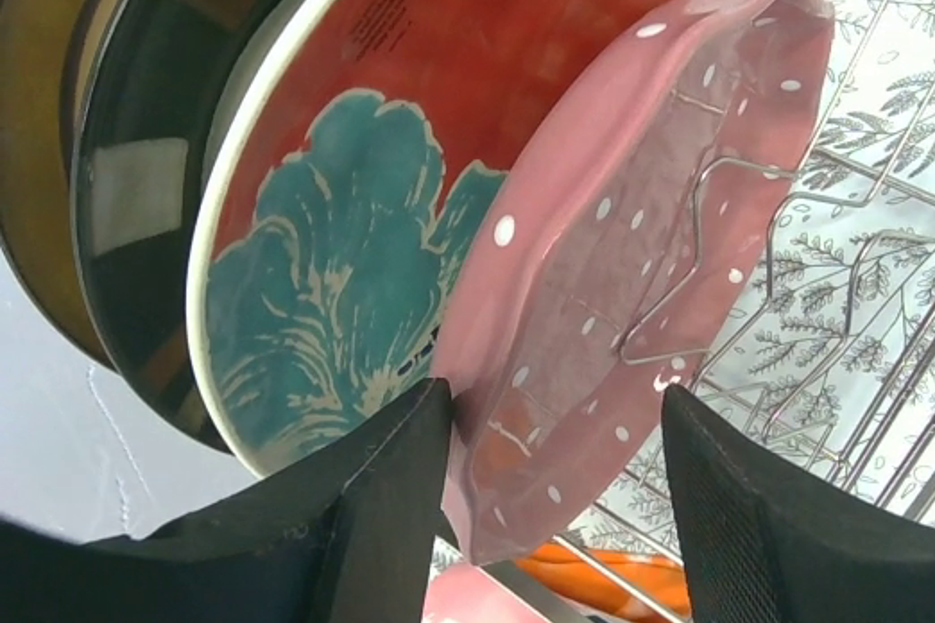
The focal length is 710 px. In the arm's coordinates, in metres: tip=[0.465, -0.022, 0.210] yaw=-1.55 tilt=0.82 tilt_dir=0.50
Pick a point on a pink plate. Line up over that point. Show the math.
Pink plate: at (586, 307)
Spot straight below the gripper: (718, 299)
Error right in the image ≈ -0.018 m
Error up in the image ≈ 0.008 m
Image right, in the arm's axes = (cos(yaw), sin(yaw)) = (cos(-1.55), sin(-1.55)) = (0.021, -1.000)
Image up, in the arm's axes = (-sin(yaw), cos(yaw)) = (1.000, 0.021)
Move = error right * image right + error up * image up = -0.018 * (0.021, -1.000) + 0.008 * (1.000, 0.021) = (0.008, 0.018) m
Target = tip + move = (0.465, -0.022) + (0.008, 0.018) = (0.473, -0.004) m
Distance to move = sqrt(0.008^2 + 0.018^2) = 0.01970 m
Lined up already (within 0.02 m)? 0.01970 < 0.02, so yes
